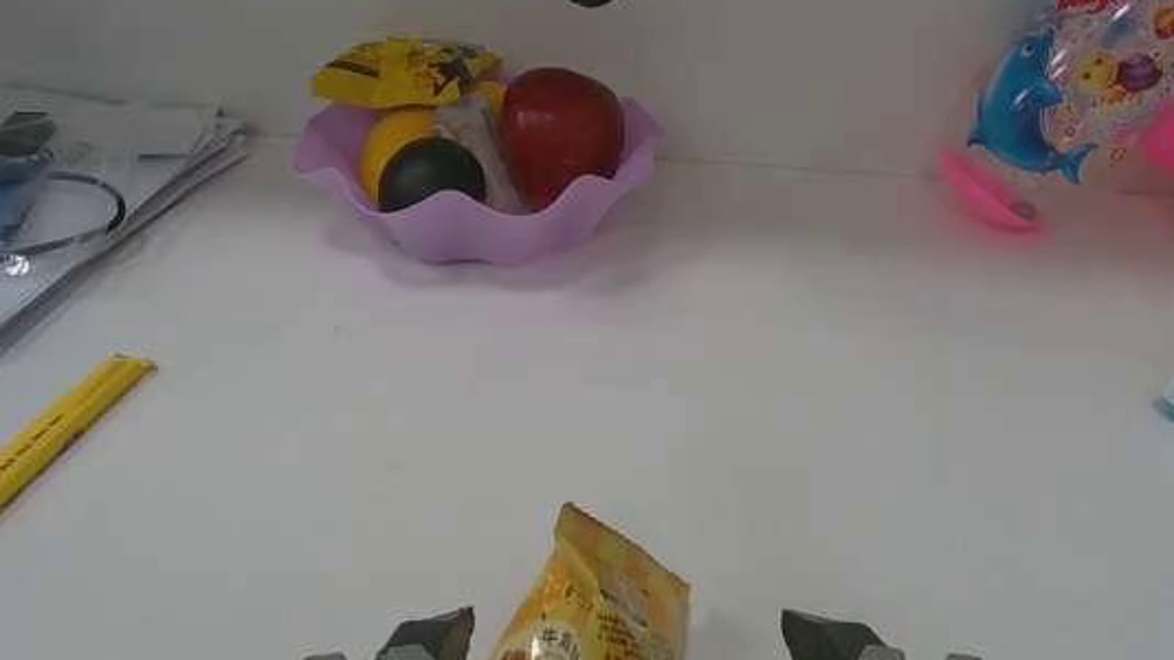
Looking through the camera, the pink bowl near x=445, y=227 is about 46 centimeters away.
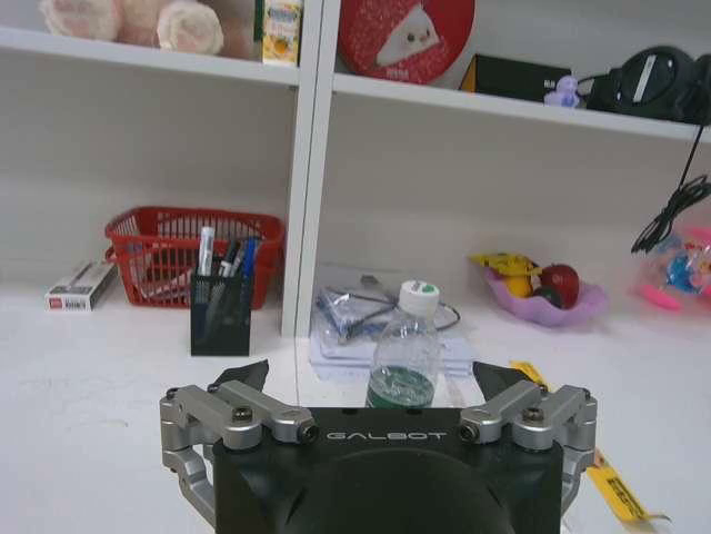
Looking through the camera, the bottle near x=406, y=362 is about 36 centimeters away.
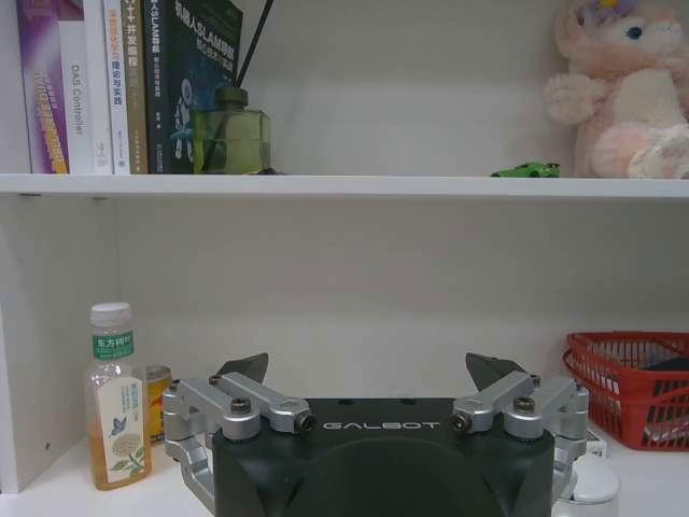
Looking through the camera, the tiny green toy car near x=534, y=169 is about 50 centimeters away.
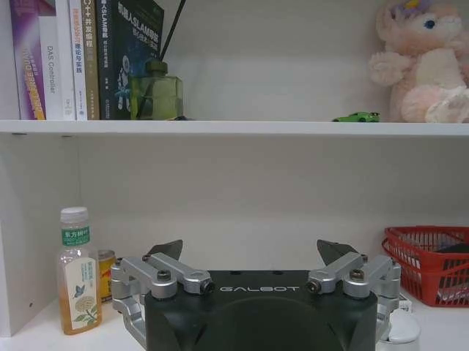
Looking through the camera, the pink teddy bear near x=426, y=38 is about 56 centimeters away.
